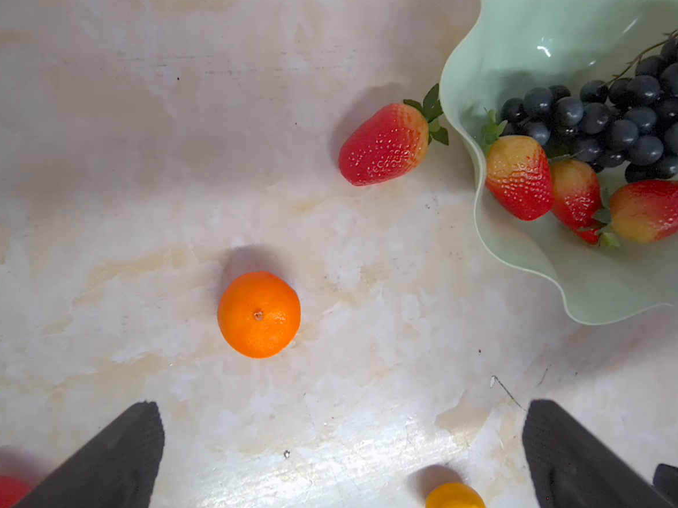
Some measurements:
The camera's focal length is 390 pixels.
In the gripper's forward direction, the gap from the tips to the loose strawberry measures 16 cm.
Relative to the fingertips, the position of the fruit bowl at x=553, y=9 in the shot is higher.
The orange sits 20 cm from the camera.
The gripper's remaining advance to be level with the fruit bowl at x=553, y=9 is 23 cm.
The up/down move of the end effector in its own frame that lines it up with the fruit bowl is 8 cm up.
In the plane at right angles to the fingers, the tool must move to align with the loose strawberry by 3 cm right and 2 cm up.
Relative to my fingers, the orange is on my left.
